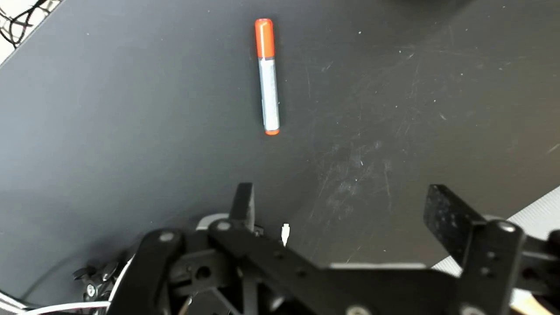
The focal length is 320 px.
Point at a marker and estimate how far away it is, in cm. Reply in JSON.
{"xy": [269, 93], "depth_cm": 36.2}
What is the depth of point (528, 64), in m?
0.439
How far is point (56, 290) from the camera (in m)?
0.463
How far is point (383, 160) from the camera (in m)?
0.470
